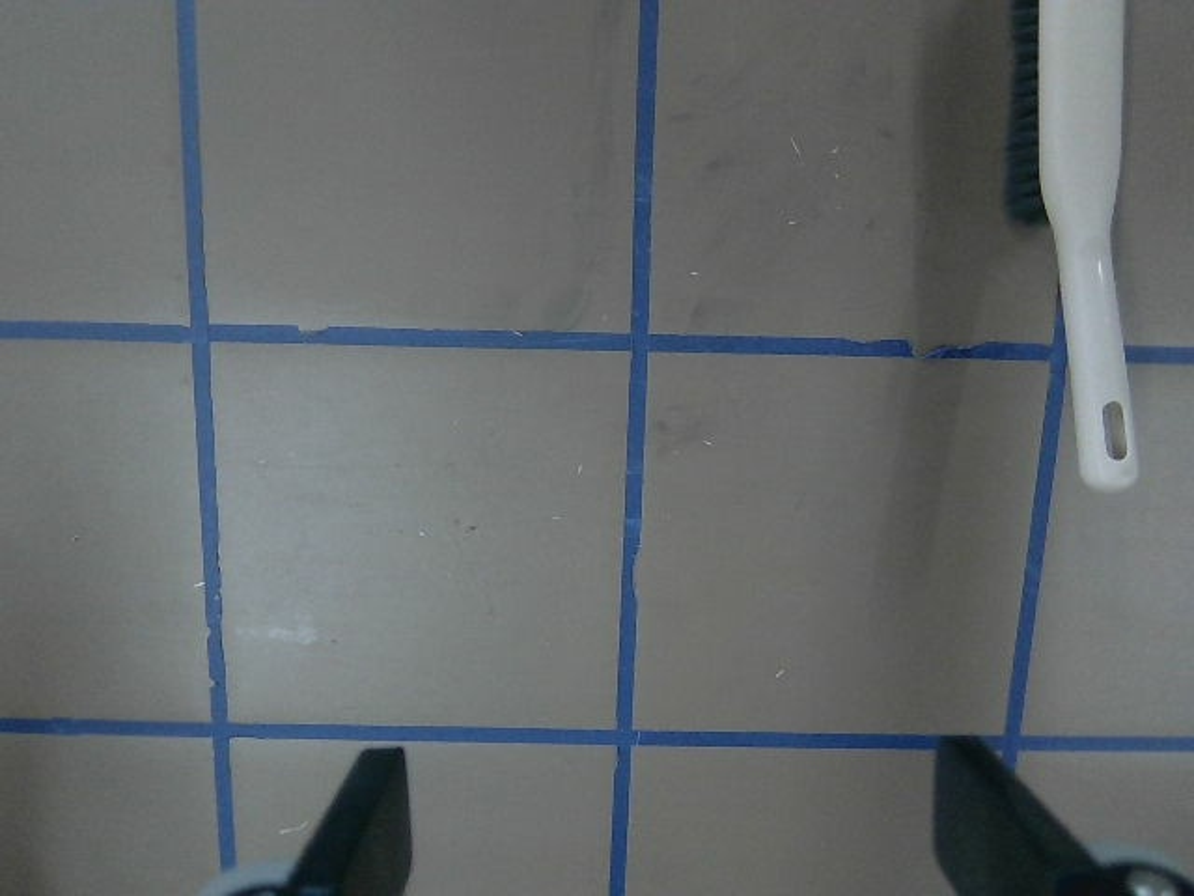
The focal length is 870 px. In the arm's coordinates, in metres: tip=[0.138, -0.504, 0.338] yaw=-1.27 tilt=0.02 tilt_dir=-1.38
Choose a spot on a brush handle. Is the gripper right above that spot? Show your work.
Brush handle: pixel (1079, 28)
Where the gripper would land: (616, 489)
Offset right in the picture: about 0.222 m
Offset up in the picture: about 0.224 m
Picture right, in the arm's axes = (cos(yaw), sin(yaw)) = (cos(-1.27), sin(-1.27)) = (0.296, -0.955)
Picture up, in the arm's axes = (-sin(yaw), cos(yaw)) = (0.955, 0.296)
Move = offset right * picture right + offset up * picture up = 0.222 * (0.296, -0.955) + 0.224 * (0.955, 0.296) = (0.280, -0.146) m
Target = tip + move = (0.138, -0.504) + (0.280, -0.146) = (0.418, -0.650) m
Distance to move = sqrt(0.280^2 + (-0.146)^2) = 0.316 m
Lined up (within 0.02 m)? 0.316 >= 0.02, so no
